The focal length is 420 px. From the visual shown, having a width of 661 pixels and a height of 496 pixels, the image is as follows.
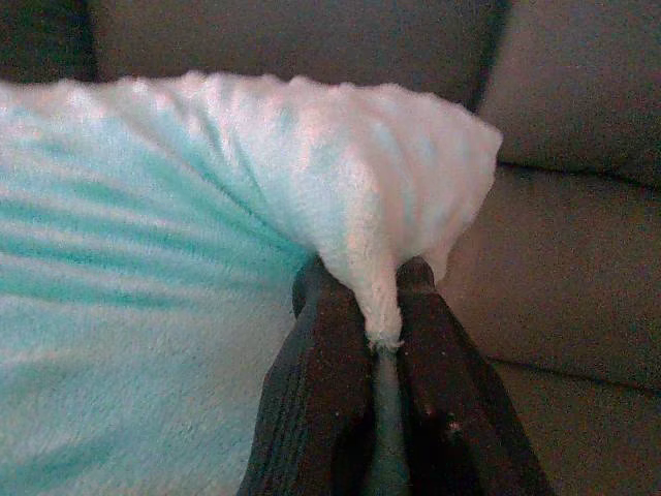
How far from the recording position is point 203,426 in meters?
0.08

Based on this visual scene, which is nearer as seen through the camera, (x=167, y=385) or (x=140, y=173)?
(x=167, y=385)

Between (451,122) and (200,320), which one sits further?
(451,122)

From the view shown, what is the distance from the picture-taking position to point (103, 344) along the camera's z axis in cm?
8.6

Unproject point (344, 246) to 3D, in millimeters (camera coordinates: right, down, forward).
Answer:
(2, 1, 75)

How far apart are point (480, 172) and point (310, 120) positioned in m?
0.06

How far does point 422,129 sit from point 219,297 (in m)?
0.07

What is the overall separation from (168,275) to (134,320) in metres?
0.01

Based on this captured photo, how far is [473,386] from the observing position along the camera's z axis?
0.202ft

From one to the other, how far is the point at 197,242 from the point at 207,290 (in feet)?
0.04

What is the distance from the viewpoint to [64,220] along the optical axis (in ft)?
0.34

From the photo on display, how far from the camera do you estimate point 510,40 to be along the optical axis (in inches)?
18.36

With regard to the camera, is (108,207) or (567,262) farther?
(567,262)

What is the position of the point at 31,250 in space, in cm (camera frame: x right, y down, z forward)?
(-7.1, 0.2, 9.8)

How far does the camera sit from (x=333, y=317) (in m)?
0.07

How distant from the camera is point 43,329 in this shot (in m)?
0.08

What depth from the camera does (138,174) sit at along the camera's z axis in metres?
0.11
